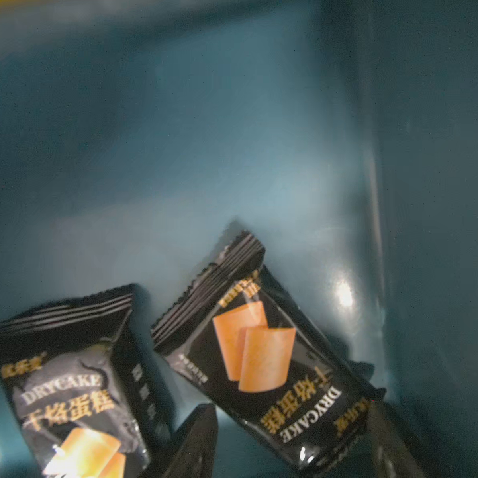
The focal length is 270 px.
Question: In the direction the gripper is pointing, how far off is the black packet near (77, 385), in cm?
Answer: 1.2

